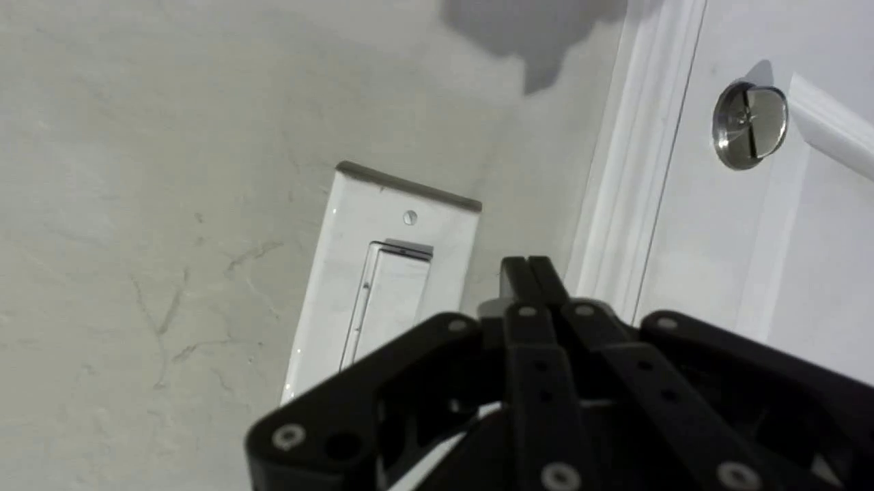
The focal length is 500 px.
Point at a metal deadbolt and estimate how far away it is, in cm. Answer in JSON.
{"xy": [749, 126], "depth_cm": 36.2}
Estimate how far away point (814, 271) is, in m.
0.42
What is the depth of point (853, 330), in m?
0.45
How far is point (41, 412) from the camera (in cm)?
19.5
